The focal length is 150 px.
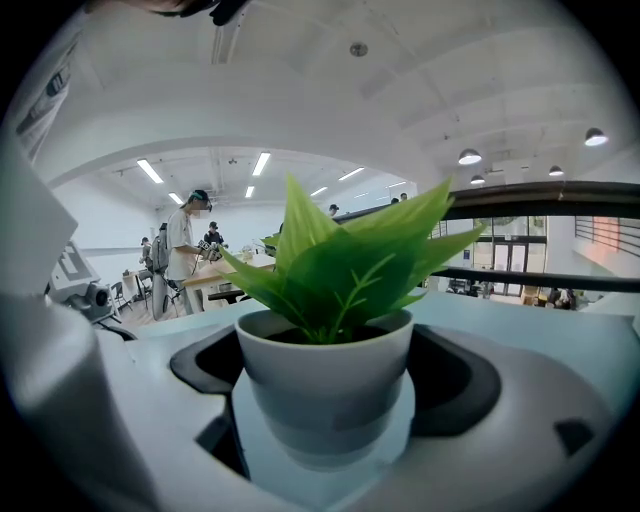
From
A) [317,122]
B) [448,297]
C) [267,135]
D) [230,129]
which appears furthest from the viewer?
[317,122]

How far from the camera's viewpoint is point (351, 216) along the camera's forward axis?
668mm

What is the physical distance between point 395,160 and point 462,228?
4.444m

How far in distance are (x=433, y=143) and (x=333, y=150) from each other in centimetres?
375.9

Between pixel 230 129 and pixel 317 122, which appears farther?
pixel 317 122

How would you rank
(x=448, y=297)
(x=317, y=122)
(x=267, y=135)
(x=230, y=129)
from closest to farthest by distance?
(x=448, y=297) < (x=230, y=129) < (x=267, y=135) < (x=317, y=122)

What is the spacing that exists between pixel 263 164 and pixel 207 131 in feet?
7.623

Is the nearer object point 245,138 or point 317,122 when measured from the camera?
point 245,138

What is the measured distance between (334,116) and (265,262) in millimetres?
2508

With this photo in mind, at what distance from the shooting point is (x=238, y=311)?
0.379 metres

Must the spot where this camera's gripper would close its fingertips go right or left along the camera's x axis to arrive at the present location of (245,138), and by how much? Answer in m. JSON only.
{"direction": "left", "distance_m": 0.914}

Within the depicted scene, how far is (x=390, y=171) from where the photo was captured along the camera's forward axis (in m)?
3.065

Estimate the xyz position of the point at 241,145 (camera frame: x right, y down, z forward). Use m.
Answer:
(-1.023, -1.300, 1.471)

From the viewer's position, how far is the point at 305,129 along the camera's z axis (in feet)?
5.802

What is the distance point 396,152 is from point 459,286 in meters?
5.557

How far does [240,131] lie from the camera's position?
131.2 cm

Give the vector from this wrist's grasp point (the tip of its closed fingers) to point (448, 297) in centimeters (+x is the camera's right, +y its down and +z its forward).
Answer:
(31.1, 6.0, 19.6)

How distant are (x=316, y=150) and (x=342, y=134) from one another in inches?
26.48

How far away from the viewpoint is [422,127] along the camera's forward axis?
2.811 m

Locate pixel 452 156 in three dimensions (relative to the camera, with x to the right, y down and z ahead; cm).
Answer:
(439.9, -330.4, 373.7)

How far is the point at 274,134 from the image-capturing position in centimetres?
155.4

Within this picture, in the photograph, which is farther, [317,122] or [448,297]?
[317,122]

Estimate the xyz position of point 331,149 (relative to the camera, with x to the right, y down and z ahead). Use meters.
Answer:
(0.096, -1.603, 2.089)

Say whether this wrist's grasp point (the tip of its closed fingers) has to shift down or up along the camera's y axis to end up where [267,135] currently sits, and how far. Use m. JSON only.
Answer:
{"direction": "up", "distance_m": 1.482}

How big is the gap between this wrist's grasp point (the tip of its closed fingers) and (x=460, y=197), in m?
0.470

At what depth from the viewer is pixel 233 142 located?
4.478ft

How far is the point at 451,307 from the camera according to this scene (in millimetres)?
262
